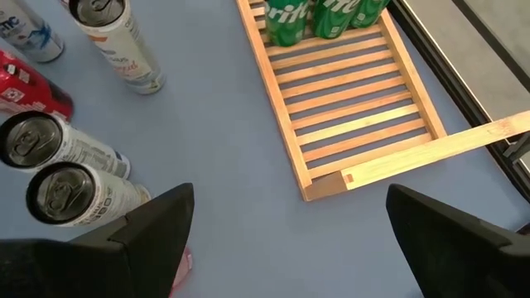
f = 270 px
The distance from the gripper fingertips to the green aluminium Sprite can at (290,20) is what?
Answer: 36.4 cm
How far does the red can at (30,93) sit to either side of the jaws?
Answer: Left by 29.6 cm
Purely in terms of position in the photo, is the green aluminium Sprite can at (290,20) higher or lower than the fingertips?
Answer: Higher
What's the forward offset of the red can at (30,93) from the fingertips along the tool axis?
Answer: 22.4 cm
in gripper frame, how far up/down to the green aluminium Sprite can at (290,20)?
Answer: Up by 9.7 cm
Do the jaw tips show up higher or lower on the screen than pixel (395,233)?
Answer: Higher
